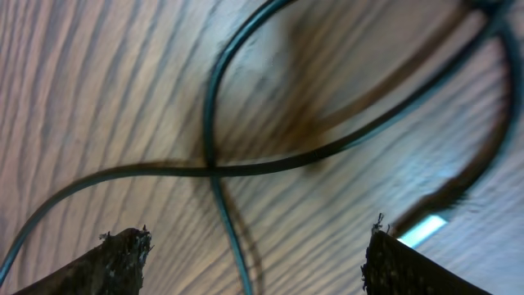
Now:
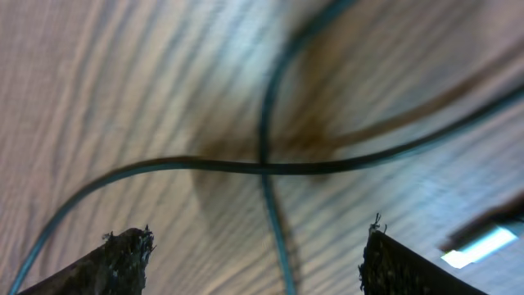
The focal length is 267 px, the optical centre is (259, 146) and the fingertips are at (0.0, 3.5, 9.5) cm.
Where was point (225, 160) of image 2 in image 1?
[178, 165]
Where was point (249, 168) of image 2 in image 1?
[201, 171]
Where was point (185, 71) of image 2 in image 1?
[131, 84]
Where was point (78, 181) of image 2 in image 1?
[44, 193]
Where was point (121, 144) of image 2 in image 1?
[80, 156]
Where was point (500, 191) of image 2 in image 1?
[429, 180]
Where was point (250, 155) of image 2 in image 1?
[200, 159]
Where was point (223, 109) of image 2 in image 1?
[169, 116]
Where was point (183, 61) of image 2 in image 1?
[129, 75]
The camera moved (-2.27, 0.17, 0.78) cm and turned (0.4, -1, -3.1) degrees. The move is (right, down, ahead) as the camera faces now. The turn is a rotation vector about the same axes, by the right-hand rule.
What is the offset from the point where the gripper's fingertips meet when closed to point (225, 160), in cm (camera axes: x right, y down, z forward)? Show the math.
In image 1: (178, 165)
Lens distortion: small
Without the rotation = (178, 165) rotated by (-0.4, 1, 3.1) degrees = (182, 163)
Parallax in x = 182 − 225 = -43 px
Pixels from centre = 182 − 259 = -77 px
Depth = (focal length × move right − pixels from centre × move ahead) ÷ parallax = (267 × (-2.27) − (-77) × 0.78) ÷ (-43) = (-606.09 − (-60.06)) ÷ (-43) = -546.03 ÷ (-43) = 12.7 cm
Right of the camera = (x − centre x) × depth ÷ focal length = (225 − 259) × 12.7 ÷ 267 = -1.6 cm
Down from the camera = (y − centre y) × depth ÷ focal length = (160 − 146) × 12.7 ÷ 267 = 0.7 cm
From the fingertips = (right, down, depth) − fingertips = (-1.6, 0.7, 12.7) − (0.0, 3.5, 9.5) = (-1.6, -2.8, 3.2) cm
If I closed now, would that point be between the fingertips? no
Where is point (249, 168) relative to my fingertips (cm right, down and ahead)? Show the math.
In image 1: (201, 171)
Lens distortion: small
Without the rotation = (201, 171) rotated by (-0.4, 1, 3.1) degrees = (205, 170)
Parallax in x = 205 − 249 = -44 px
Pixels from centre = 205 − 259 = -54 px
Depth = (focal length × move right − pixels from centre × move ahead) ÷ parallax = (267 × (-2.27) − (-54) × 0.78) ÷ (-44) = (-606.09 − (-42.12)) ÷ (-44) = -563.97 ÷ (-44) = 12.8 cm
Right of the camera = (x − centre x) × depth ÷ focal length = (249 − 259) × 12.8 ÷ 267 = -0.5 cm
Down from the camera = (y − centre y) × depth ÷ focal length = (168 − 146) × 12.8 ÷ 267 = 1.1 cm
From the fingertips = (right, down, depth) − fingertips = (-0.5, 1.1, 12.8) − (0.0, 3.5, 9.5) = (-0.5, -2.4, 3.3) cm
If I closed now, would that point be between the fingertips? no
